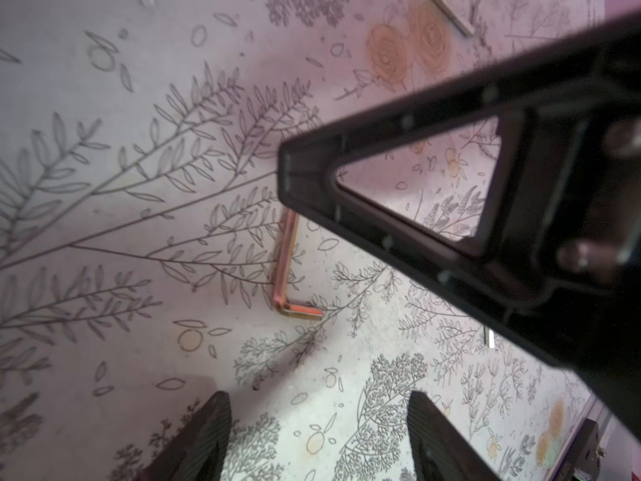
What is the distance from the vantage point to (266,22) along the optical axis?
10.7 centimetres

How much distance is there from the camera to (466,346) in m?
0.18

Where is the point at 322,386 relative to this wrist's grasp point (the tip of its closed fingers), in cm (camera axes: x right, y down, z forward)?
(0.2, 0.7, 2.7)

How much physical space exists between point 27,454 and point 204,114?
0.10 m

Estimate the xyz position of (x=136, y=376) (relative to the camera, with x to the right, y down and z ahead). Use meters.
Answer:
(-0.057, 0.040, 0.082)

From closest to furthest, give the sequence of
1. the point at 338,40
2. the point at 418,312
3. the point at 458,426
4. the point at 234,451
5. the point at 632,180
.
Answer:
the point at 632,180, the point at 234,451, the point at 338,40, the point at 418,312, the point at 458,426

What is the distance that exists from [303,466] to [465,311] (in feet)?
0.33

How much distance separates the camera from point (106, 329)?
0.258ft

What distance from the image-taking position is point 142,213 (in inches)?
3.31

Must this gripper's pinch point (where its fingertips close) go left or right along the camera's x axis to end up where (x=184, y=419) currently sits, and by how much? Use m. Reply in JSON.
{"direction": "left", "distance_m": 0.045}

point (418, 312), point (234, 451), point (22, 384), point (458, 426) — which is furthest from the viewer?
point (458, 426)

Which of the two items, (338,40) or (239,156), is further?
(338,40)

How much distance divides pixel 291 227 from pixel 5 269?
8.2cm

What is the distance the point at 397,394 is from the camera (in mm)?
145

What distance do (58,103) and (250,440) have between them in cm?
11.9

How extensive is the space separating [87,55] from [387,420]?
0.604 feet

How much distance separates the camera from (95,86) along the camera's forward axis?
0.258 ft

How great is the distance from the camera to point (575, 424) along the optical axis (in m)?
0.31

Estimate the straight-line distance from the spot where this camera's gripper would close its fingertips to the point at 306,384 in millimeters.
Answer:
24

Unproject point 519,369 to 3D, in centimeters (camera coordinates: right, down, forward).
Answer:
(17.1, 10.4, 22.6)

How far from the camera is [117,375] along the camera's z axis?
8.0 centimetres

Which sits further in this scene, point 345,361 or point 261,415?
point 345,361

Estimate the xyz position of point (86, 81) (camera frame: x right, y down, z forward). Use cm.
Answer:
(-6.6, -4.2, 7.8)

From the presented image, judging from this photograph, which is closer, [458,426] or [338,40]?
[338,40]

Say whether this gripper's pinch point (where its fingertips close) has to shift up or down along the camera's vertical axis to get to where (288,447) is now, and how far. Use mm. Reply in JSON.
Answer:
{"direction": "down", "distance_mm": 26}

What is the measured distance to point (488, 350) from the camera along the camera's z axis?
19.8 cm

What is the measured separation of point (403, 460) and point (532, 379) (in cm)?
17.5
